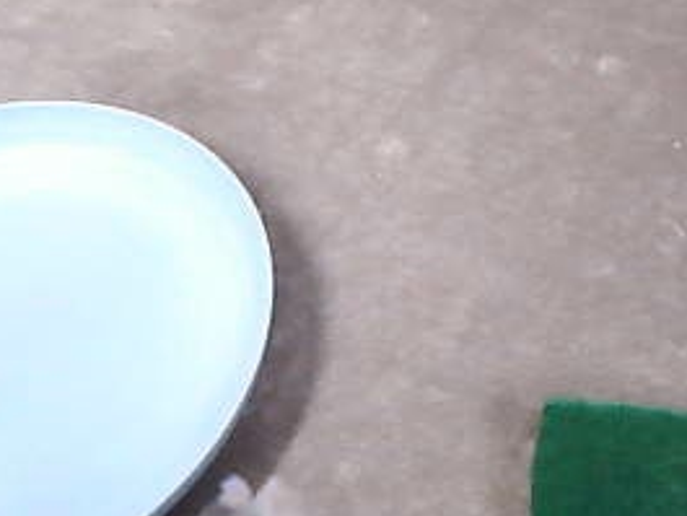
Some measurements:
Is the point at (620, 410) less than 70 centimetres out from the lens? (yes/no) Yes.
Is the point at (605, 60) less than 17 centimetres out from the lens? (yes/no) No.
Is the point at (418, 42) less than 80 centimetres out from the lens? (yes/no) Yes.
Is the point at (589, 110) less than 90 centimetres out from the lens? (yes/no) Yes.
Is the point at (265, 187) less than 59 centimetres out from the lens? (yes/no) Yes.
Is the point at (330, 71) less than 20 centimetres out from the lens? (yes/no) No.
